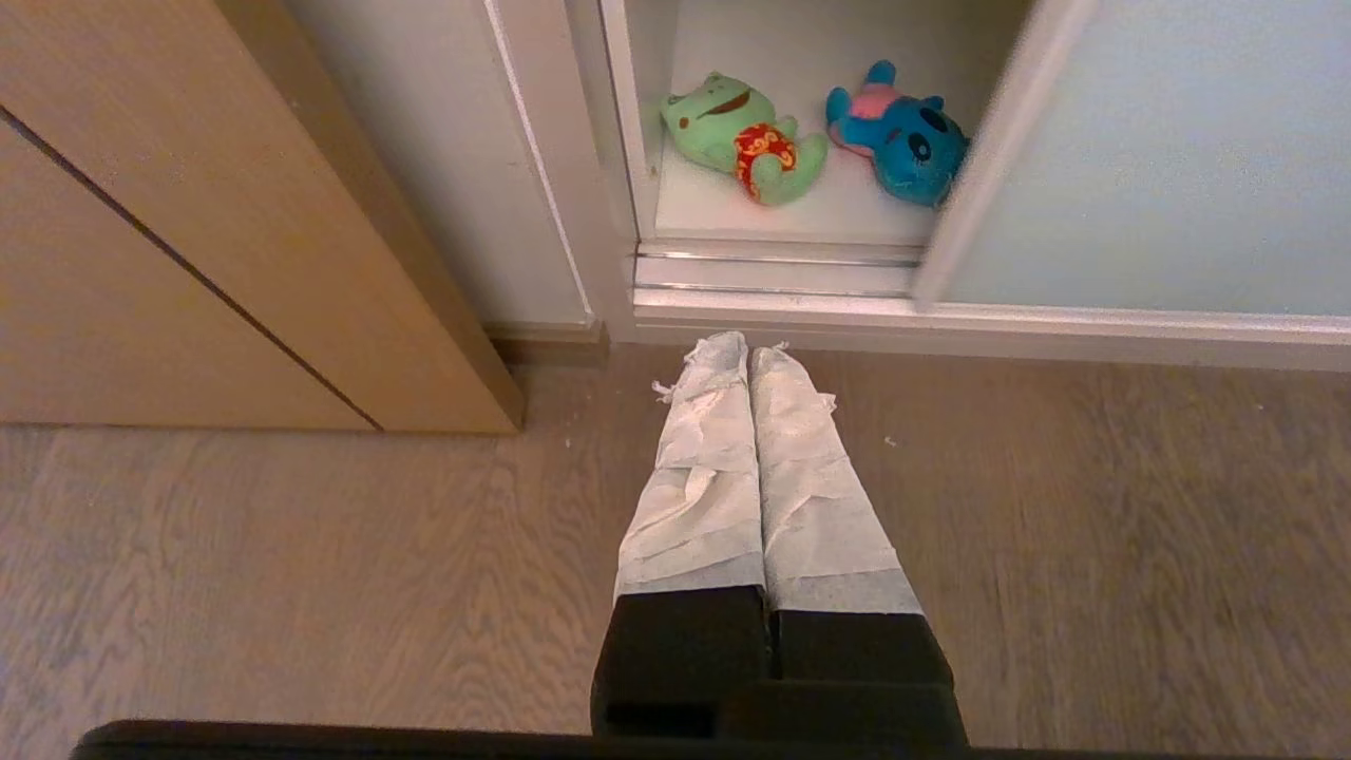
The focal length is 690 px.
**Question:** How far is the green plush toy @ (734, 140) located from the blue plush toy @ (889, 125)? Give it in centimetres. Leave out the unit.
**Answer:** 16.7

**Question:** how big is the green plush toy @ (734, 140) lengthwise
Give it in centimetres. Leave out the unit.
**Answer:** 18.0

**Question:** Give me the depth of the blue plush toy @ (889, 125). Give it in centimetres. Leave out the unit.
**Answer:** 73.6

